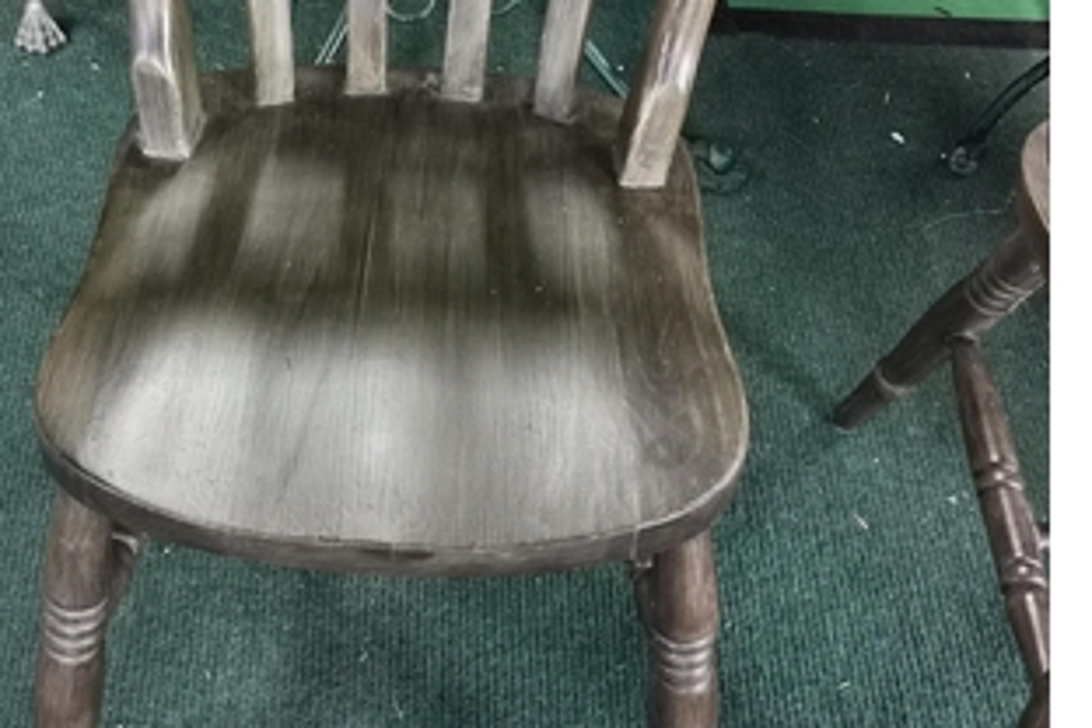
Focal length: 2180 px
Query: is the chair seat at (393, 337) thinner than 250 mm across
True or false?
Result: false
Query: Checking: how far is the chair seat at (393, 337) from my camera right now?
Result: Depth: 1177 mm.
